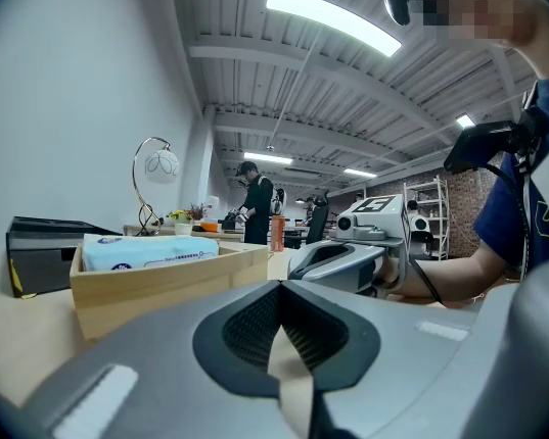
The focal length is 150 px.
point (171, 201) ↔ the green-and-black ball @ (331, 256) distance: no green-and-black ball visible
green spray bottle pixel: not in the image
